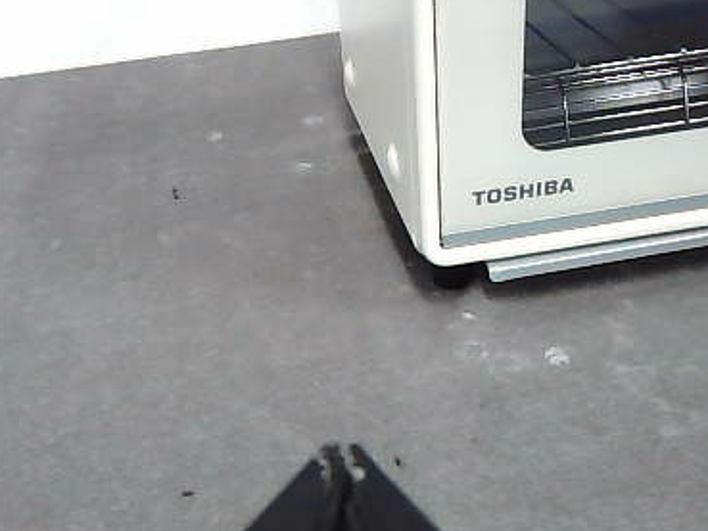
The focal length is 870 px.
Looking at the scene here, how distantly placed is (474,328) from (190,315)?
0.13 m

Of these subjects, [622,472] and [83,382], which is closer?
[622,472]

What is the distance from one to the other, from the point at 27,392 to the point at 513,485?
0.647ft

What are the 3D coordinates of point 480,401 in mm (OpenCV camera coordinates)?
(47, 51, 324)

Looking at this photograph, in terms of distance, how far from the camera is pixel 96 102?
2.130ft

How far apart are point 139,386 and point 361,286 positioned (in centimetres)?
11.1

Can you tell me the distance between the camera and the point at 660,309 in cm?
36.5

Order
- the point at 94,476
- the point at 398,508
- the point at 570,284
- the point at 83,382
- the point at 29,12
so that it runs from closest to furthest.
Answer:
the point at 398,508 → the point at 94,476 → the point at 83,382 → the point at 570,284 → the point at 29,12

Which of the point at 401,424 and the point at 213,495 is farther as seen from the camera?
the point at 401,424

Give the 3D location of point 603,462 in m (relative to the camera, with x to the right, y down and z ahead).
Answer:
(0.084, 0.067, 0.293)

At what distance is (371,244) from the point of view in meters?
0.43

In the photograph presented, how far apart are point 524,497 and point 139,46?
0.56m

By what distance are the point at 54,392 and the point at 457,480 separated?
0.17 metres

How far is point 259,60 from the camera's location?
0.70 m

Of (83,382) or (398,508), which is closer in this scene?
(398,508)

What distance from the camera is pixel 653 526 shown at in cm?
26.8

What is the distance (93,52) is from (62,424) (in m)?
0.47

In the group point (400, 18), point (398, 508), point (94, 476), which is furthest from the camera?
point (400, 18)

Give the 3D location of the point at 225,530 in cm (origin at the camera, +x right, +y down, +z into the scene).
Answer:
(-4.2, 8.6, 28.0)

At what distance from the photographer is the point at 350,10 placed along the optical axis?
450 mm

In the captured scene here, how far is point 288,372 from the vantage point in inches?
13.75

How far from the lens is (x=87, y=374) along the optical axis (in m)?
0.36

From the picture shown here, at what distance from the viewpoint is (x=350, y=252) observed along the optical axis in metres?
0.43
